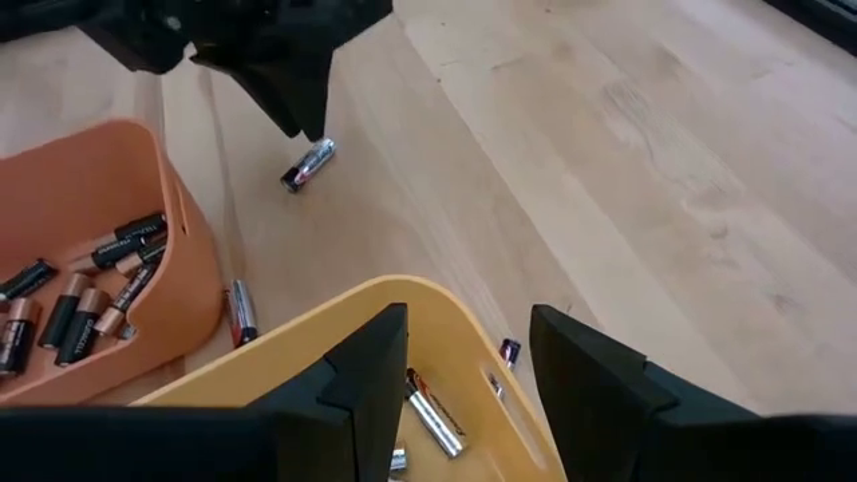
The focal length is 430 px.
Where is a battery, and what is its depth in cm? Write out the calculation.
Location: (299, 174)
Edges: (286, 187), (333, 141)
Apparent span = sqrt((333 - 286)**2 + (187 - 141)**2) = 66 px
Real span ~ 5.2 cm
Depth = focal length * real span / apparent span = 430 * 5.2 / 66 = 33.9 cm
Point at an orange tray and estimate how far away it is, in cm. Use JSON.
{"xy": [97, 180], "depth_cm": 28.4}
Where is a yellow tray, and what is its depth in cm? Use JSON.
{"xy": [510, 454], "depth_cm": 19.2}
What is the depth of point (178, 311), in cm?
23.6
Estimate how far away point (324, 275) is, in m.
0.282
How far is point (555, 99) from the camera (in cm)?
34.7
